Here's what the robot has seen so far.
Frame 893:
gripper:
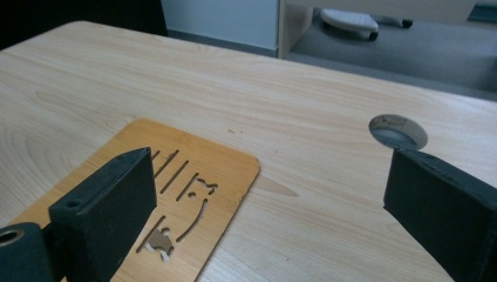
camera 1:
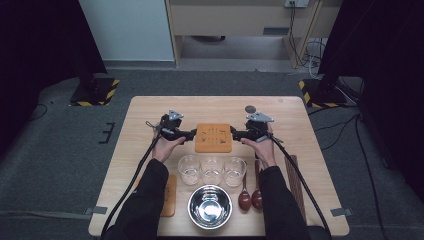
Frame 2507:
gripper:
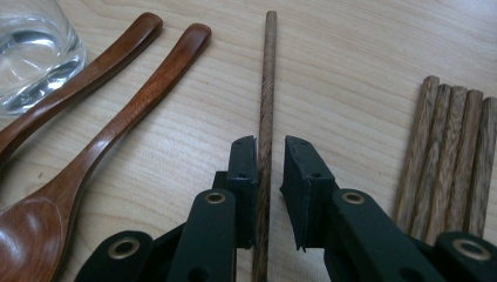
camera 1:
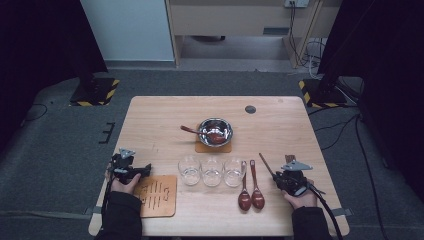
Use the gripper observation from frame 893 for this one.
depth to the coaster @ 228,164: 21.0 centimeters
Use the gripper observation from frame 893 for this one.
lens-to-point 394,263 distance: 15.4 centimeters
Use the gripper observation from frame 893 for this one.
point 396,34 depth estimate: 168.5 centimeters
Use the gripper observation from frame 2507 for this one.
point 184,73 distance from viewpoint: 14.6 centimeters
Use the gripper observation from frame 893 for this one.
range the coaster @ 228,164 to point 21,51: 40.1 centimeters
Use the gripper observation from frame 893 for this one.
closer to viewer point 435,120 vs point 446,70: point 435,120
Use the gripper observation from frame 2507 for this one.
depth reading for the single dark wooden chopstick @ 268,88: 13.7 centimeters
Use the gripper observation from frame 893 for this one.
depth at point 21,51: 38.4 centimeters
